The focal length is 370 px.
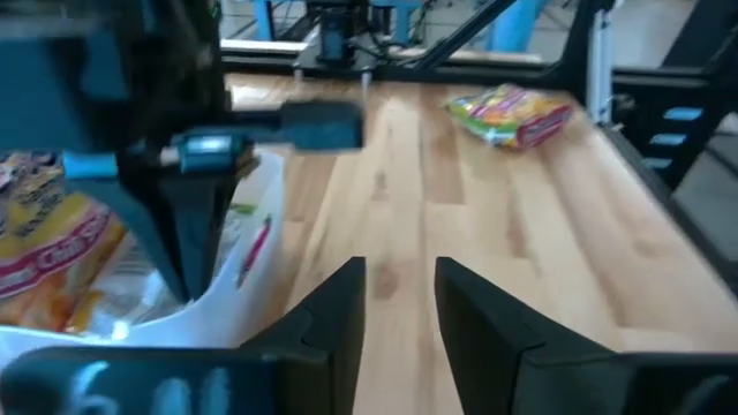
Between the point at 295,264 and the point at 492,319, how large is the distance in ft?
0.76

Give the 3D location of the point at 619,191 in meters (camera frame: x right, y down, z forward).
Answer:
(0.245, -0.018, 0.366)

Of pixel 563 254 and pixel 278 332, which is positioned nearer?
pixel 278 332

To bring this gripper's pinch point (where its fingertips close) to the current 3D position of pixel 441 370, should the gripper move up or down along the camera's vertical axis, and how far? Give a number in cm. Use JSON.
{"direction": "down", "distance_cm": 7.6}

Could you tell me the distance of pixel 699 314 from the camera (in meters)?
0.25

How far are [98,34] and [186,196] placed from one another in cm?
7.9

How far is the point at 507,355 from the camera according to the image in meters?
0.06

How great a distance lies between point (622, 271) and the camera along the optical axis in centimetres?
28.4

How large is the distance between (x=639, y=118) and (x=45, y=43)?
2.300 feet

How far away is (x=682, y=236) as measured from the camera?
1.035 feet

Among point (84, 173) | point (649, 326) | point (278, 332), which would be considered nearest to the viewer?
point (278, 332)

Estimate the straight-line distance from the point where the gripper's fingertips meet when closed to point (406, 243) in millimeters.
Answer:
197

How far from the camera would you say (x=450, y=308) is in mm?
91

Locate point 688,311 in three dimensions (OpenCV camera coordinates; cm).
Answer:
(22.0, 7.0, 25.5)

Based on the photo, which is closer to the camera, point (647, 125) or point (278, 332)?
point (278, 332)

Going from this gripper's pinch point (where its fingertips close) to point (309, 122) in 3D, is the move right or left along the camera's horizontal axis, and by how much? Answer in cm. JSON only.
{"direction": "left", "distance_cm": 3.4}

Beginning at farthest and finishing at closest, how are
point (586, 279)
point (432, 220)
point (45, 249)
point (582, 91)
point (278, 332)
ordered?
point (582, 91) → point (432, 220) → point (586, 279) → point (45, 249) → point (278, 332)

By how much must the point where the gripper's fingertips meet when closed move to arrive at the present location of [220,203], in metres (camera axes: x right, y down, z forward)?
(-0.084, -0.023, 0.073)

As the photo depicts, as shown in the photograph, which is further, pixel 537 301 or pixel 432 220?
pixel 432 220

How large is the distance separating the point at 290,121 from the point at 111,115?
60 mm

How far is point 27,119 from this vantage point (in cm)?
9.7

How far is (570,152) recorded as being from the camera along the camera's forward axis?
423 mm

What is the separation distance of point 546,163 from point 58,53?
41.3cm

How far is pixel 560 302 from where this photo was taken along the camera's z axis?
0.26 meters

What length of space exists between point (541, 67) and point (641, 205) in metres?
0.33

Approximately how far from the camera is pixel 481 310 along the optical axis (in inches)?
2.90

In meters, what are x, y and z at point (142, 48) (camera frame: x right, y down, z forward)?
(-0.067, -0.047, 0.108)
